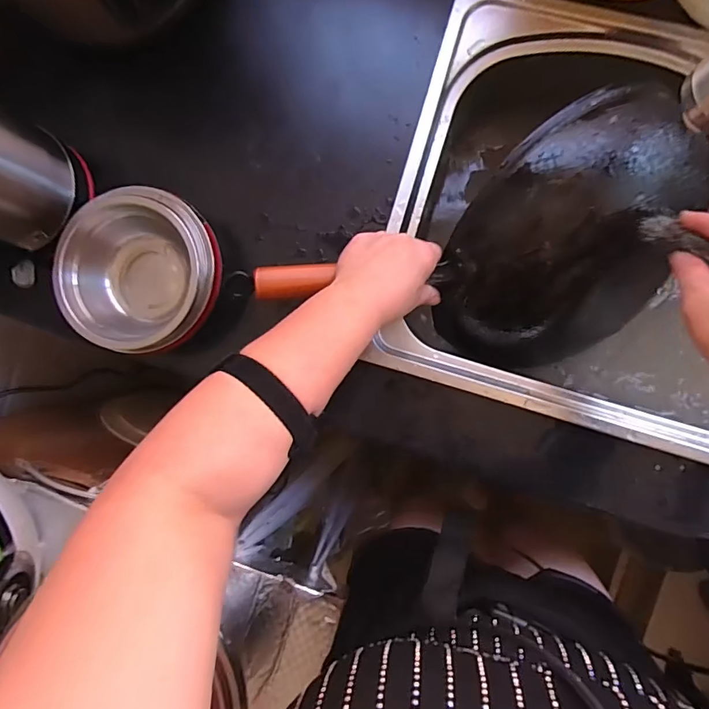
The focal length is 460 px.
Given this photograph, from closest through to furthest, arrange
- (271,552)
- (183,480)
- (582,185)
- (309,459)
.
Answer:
(183,480) → (582,185) → (271,552) → (309,459)

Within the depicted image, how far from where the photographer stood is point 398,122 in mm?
511

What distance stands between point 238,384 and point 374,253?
179mm

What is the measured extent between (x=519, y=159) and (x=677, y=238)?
150 mm

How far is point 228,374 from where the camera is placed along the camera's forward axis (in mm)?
323

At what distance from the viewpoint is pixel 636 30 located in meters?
0.492

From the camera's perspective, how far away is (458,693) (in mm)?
200

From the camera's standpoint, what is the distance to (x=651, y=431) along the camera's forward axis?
490mm

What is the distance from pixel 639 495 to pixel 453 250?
326mm

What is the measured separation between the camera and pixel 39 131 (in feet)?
1.594

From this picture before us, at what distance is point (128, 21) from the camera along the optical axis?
0.481 m

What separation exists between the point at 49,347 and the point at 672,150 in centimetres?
87.5

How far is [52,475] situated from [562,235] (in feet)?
2.181

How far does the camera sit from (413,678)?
0.675 feet

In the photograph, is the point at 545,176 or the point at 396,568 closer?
the point at 545,176

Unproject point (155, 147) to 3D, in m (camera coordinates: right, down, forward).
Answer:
(-0.272, -0.282, 0.629)

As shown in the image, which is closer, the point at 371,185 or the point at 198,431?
the point at 198,431

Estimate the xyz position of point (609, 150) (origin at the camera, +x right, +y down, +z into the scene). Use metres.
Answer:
(0.219, -0.175, 0.396)

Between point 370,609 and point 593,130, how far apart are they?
1.566 feet

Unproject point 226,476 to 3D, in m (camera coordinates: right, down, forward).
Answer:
(-0.080, 0.076, 0.290)

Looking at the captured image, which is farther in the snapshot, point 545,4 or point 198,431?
point 545,4

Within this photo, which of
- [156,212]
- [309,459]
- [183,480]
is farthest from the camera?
[309,459]

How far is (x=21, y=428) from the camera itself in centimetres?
61.6
